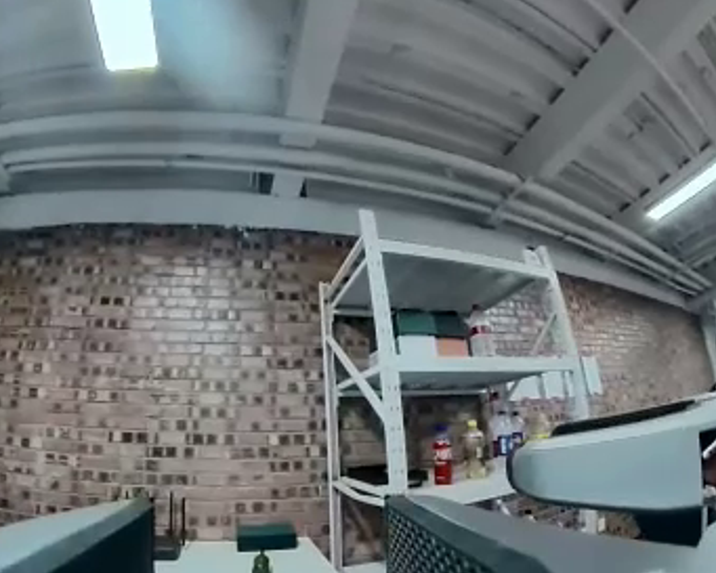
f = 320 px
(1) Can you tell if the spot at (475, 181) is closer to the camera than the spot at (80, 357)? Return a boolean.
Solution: false
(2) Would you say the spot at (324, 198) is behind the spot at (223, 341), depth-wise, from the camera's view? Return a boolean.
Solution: true
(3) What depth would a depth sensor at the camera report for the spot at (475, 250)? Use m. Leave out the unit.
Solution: 2.39
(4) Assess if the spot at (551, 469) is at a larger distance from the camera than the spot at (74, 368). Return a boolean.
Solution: false
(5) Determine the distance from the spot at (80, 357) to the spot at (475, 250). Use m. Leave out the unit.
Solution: 2.55
